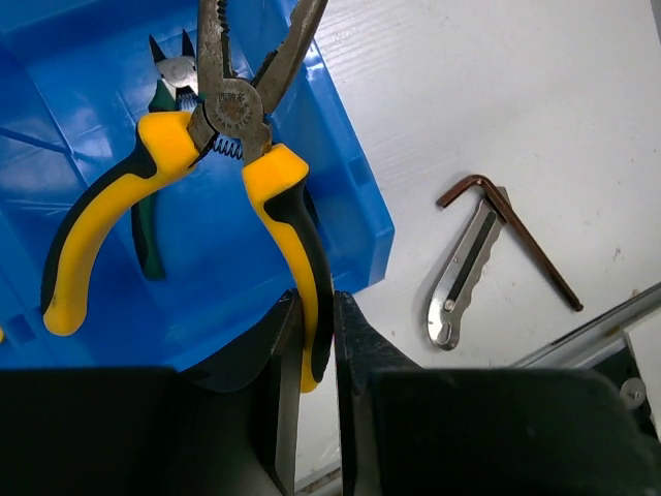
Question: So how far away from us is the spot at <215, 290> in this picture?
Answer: 27.7 cm

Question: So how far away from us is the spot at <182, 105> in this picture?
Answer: 25.2 cm

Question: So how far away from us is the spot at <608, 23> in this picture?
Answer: 32.2 cm

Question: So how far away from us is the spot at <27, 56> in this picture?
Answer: 23.7 cm

